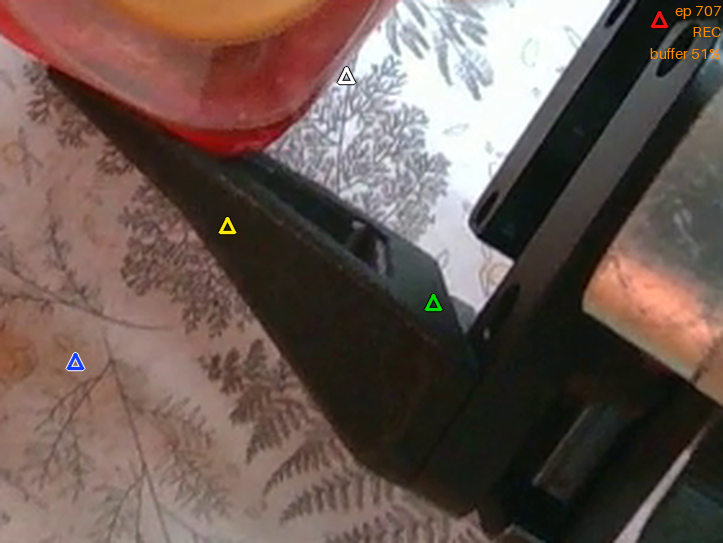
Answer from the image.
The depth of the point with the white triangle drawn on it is 307 millimeters.
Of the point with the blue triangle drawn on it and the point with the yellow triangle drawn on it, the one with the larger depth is the point with the blue triangle drawn on it.
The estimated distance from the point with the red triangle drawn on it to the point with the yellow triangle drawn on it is 75 millimeters.
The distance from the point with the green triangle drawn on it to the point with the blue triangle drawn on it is 206 millimeters.
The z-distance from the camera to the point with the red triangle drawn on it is 158 millimeters.
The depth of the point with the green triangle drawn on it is 143 millimeters.
